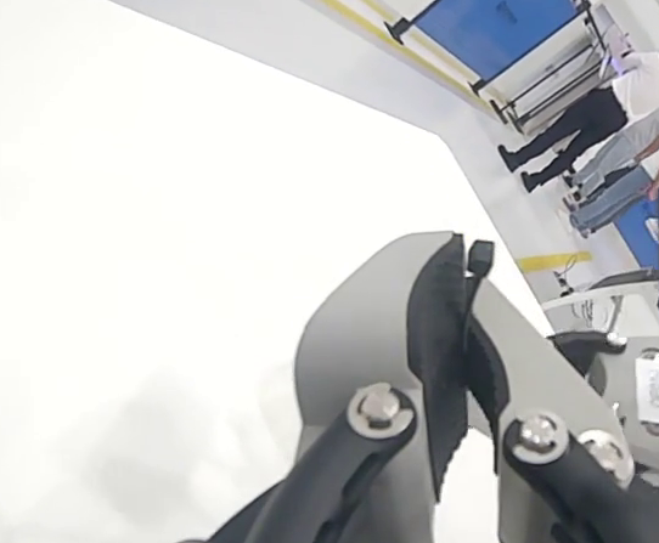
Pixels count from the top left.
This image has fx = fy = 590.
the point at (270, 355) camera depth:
36 centimetres
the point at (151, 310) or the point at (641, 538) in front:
the point at (641, 538)
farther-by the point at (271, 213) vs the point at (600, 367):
21 centimetres
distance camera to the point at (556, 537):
7 centimetres
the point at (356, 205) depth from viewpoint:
55 centimetres
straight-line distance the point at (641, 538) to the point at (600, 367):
19 centimetres
